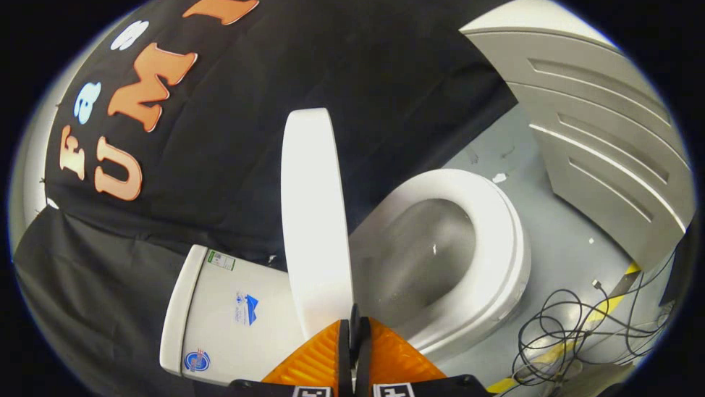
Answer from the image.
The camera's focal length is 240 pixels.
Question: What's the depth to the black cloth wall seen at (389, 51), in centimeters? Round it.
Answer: 74 cm

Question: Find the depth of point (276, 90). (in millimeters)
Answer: 770 mm

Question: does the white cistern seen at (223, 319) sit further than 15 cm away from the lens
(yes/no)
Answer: yes

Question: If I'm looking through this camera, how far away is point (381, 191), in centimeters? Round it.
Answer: 119 cm

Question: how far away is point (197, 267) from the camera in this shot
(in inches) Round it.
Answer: 17 in

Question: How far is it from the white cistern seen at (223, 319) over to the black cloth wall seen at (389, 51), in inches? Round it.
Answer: 42 in

